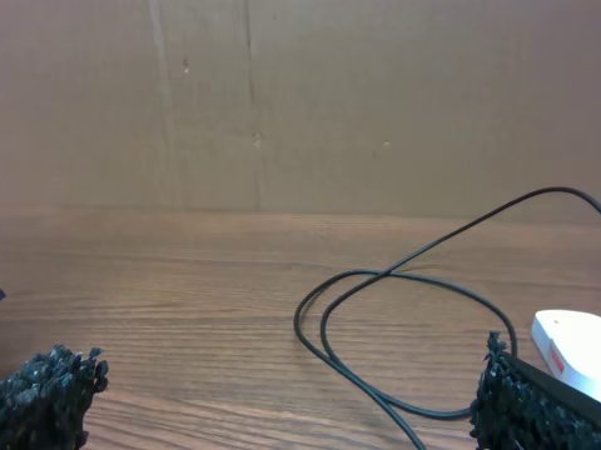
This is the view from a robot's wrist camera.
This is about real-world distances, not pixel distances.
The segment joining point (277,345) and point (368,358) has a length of eight centimetres.
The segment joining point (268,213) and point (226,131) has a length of fourteen centimetres.
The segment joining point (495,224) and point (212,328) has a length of forty-two centimetres.
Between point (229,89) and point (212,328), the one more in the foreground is point (212,328).
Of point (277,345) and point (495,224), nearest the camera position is point (277,345).
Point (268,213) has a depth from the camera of sixty-five centimetres.
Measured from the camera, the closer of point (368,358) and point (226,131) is point (368,358).
